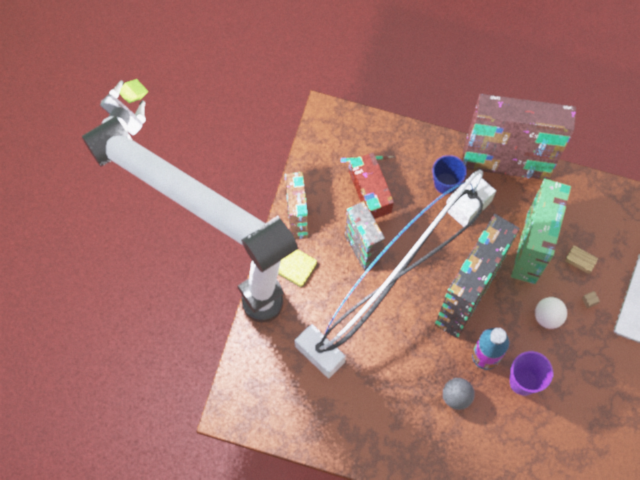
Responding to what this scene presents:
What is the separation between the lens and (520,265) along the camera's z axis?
2545 mm

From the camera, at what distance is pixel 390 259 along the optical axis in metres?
2.646

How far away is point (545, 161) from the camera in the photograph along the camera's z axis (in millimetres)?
2607

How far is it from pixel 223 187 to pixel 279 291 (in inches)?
43.42

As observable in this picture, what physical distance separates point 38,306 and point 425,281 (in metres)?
1.312

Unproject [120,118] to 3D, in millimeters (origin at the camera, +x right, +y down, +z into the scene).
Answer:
(-388, -236, 2331)

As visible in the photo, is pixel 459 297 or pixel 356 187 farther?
pixel 356 187

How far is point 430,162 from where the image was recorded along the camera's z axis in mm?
2719

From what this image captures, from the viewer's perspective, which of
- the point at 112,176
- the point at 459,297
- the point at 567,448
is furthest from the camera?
the point at 112,176

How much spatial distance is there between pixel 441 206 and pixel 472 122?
0.224m

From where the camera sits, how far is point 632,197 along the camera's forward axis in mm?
2695

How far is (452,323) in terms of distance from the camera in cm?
251.1

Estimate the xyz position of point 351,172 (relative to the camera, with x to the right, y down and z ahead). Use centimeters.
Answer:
(7.0, -15.0, 267.5)

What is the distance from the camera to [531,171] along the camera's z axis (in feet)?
8.762

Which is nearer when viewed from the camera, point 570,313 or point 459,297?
point 459,297

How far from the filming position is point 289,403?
254.5cm

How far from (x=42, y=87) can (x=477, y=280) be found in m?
1.825
